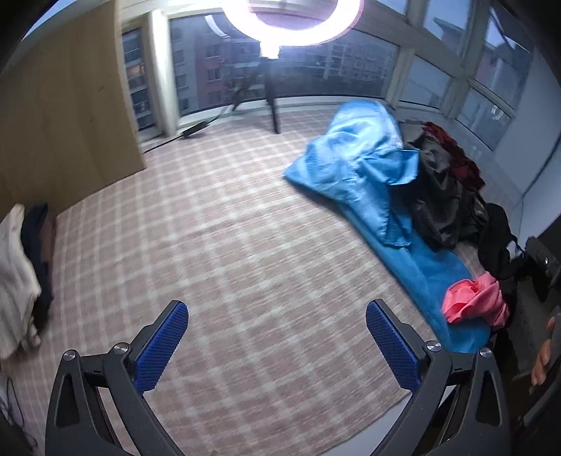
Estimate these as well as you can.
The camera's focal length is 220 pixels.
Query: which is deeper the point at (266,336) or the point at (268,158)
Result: The point at (268,158).
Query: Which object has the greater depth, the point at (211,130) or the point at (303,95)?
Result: The point at (303,95).
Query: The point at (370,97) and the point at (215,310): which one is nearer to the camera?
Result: The point at (215,310).
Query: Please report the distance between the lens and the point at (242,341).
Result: 23 cm.
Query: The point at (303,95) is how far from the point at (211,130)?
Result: 36 cm.
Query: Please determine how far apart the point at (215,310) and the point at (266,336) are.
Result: 7 cm.
